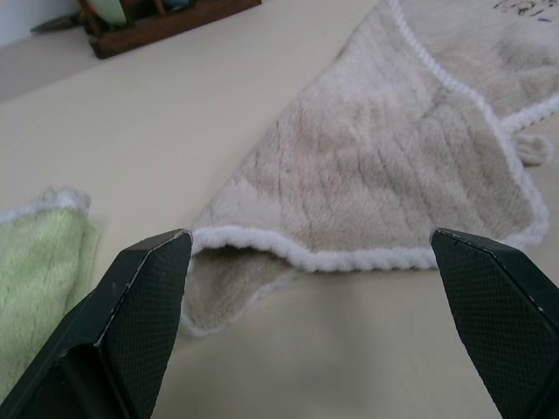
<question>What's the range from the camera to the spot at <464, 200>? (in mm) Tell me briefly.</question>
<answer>Relative to the camera, the spot at <464, 200> sits at a depth of 172 mm.</answer>
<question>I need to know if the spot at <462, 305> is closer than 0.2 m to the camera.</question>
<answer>yes</answer>
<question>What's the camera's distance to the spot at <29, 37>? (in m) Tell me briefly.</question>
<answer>The range from the camera to the spot at <29, 37> is 0.475 m.</answer>
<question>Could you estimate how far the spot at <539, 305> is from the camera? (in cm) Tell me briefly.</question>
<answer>The spot at <539, 305> sits 6.1 cm from the camera.</answer>
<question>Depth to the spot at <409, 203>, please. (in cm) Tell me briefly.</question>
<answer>The range from the camera to the spot at <409, 203> is 17.5 cm.</answer>
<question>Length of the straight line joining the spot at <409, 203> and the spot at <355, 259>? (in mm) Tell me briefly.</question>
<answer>The 3D distance between the spot at <409, 203> and the spot at <355, 259> comes to 44 mm.</answer>
